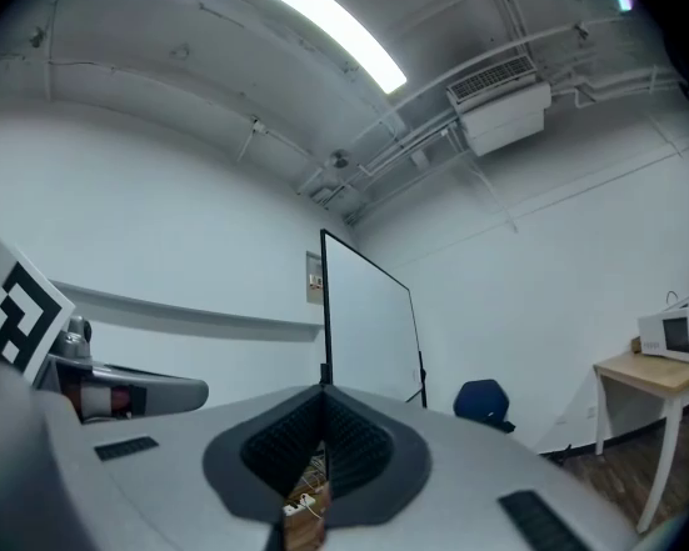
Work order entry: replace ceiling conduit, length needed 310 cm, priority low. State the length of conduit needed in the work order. 310 cm
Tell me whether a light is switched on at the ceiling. Yes, a long bright white light is on overhead.
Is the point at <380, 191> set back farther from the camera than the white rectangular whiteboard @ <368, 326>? yes
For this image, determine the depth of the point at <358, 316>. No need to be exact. ~3 feet
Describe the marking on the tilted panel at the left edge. It has a blocky black-and-white pattern, like a printed square marker.
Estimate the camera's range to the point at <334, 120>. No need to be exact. ~5 feet
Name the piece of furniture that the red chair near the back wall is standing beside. The chair is dark blue, beside the whiteboard.
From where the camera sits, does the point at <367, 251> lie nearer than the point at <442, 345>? no
